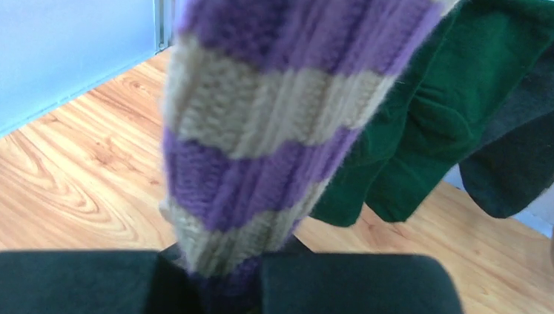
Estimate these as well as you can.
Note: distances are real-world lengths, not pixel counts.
Going straight from the spot at pixel (39, 10) to the spot at pixel (53, 47) covers 5.0 cm.
The spot at pixel (51, 165) lies at a distance from the spot at pixel (58, 228) of about 8.3 cm.
The camera sees the spot at pixel (67, 195) at a depth of 32.9 cm.
The spot at pixel (53, 47) is at a depth of 41.0 cm.
The distance from the camera to the spot at pixel (58, 228) comes out to 30.5 cm.
The z-distance from the camera to the spot at pixel (62, 5) is 39.4 cm.
The distance from the camera to the spot at pixel (51, 165) comes out to 34.6 cm.
